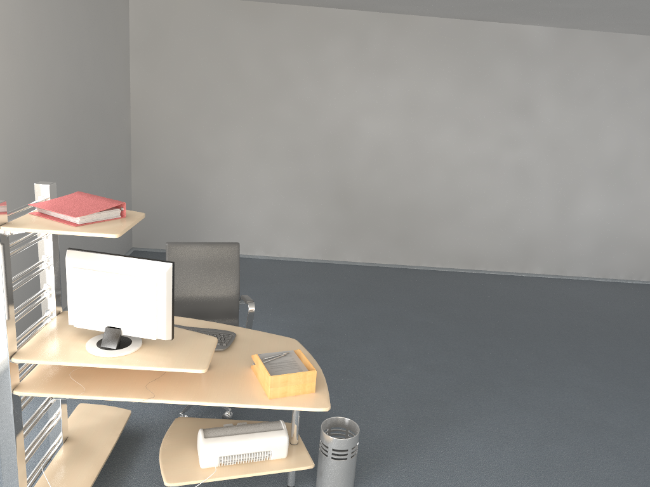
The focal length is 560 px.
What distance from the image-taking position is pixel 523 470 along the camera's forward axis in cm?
336

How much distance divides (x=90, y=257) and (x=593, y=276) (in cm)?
656

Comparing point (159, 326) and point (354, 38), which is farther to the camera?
point (354, 38)

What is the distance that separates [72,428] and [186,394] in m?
1.11

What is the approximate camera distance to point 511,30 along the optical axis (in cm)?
644

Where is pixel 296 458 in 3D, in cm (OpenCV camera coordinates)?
(-14, 110, 287)

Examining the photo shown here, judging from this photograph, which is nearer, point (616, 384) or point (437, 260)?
point (616, 384)

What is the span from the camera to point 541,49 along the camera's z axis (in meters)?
6.50

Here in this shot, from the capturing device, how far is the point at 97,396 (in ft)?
8.09

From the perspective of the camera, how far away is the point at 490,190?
22.7 ft

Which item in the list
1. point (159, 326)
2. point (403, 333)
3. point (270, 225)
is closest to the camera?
point (159, 326)

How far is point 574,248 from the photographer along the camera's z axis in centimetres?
716

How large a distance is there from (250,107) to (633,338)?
475 cm

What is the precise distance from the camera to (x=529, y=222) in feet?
23.1

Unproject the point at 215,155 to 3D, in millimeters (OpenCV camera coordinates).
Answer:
(-1309, -1059, 6731)

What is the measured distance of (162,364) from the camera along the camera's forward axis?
97.1 inches

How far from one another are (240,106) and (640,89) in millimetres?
4732

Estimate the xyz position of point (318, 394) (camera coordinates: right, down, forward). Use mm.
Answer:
(-31, 705, 2622)

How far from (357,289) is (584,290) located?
285 cm

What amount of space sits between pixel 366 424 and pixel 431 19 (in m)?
4.69

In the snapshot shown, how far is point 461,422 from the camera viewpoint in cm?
382

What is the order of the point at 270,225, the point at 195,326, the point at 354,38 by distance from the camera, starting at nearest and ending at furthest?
the point at 195,326, the point at 354,38, the point at 270,225
